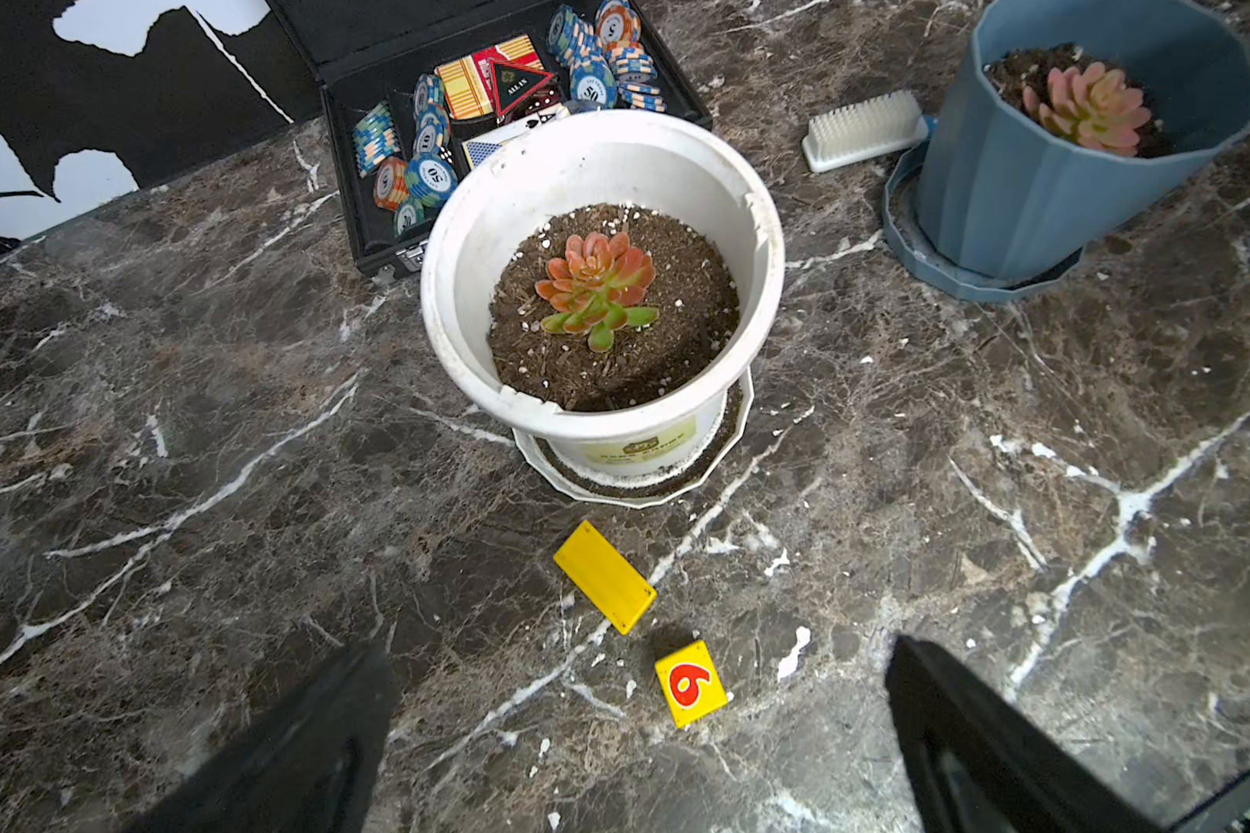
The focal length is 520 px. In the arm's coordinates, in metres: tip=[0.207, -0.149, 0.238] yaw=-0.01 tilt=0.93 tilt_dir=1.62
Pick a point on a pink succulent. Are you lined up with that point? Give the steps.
Pink succulent: pixel (1090, 105)
Spot straight below the gripper: (667, 649)
Gap right in the image ≈ 0.245 m
Gap up in the image ≈ 0.255 m
Image right, in the arm's axes = (cos(yaw), sin(yaw)) = (cos(-0.01), sin(-0.01)) = (1.000, -0.010)
Image up, in the arm's axes = (-sin(yaw), cos(yaw)) = (0.010, 1.000)
Move = gap right × image right + gap up × image up = 0.245 × (1.000, -0.010) + 0.255 × (0.010, 1.000) = (0.248, 0.253) m
Target = tip + move = (0.207, -0.149) + (0.248, 0.253) = (0.455, 0.104) m
Distance to move = √(0.248² + 0.253²) = 0.354 m
Lined up (within 0.02 m)? 0.354 ≥ 0.02, so no
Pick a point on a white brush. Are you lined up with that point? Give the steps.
White brush: pixel (865, 128)
Spot straight below the gripper: (667, 649)
Gap right in the image ≈ 0.159 m
Gap up in the image ≈ 0.330 m
Image right, in the arm's axes = (cos(yaw), sin(yaw)) = (cos(-0.01), sin(-0.01)) = (1.000, -0.010)
Image up, in the arm's axes = (-sin(yaw), cos(yaw)) = (0.010, 1.000)
Move = gap right × image right + gap up × image up = 0.159 × (1.000, -0.010) + 0.330 × (0.010, 1.000) = (0.162, 0.328) m
Target = tip + move = (0.207, -0.149) + (0.162, 0.328) = (0.369, 0.179) m
Distance to move = √(0.162² + 0.328²) = 0.366 m
Lined up (within 0.02 m)? 0.366 ≥ 0.02, so no
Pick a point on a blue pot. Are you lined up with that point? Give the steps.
Blue pot: pixel (1036, 182)
Spot straight below the gripper: (667, 649)
Gap right in the image ≈ 0.204 m
Gap up in the image ≈ 0.208 m
Image right, in the arm's axes = (cos(yaw), sin(yaw)) = (cos(-0.01), sin(-0.01)) = (1.000, -0.010)
Image up, in the arm's axes = (-sin(yaw), cos(yaw)) = (0.010, 1.000)
Move = gap right × image right + gap up × image up = 0.204 × (1.000, -0.010) + 0.208 × (0.010, 1.000) = (0.206, 0.206) m
Target = tip + move = (0.207, -0.149) + (0.206, 0.206) = (0.413, 0.057) m
Distance to move = √(0.206² + 0.206²) = 0.291 m
Lined up (within 0.02 m)? 0.291 ≥ 0.02, so no
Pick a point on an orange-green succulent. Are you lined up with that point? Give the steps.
Orange-green succulent: pixel (597, 291)
Spot straight below the gripper: (667, 649)
Gap right in the image ≈ -0.027 m
Gap up in the image ≈ 0.150 m
Image right, in the arm's axes = (cos(yaw), sin(yaw)) = (cos(-0.01), sin(-0.01)) = (1.000, -0.010)
Image up, in the arm's axes = (-sin(yaw), cos(yaw)) = (0.010, 1.000)
Move = gap right × image right + gap up × image up = -0.027 × (1.000, -0.010) + 0.150 × (0.010, 1.000) = (-0.025, 0.150) m
Target = tip + move = (0.207, -0.149) + (-0.025, 0.150) = (0.182, 0.001) m
Distance to move = √((-0.025)² + 0.150²) = 0.152 m
Lined up (within 0.02 m)? 0.152 ≥ 0.02, so no
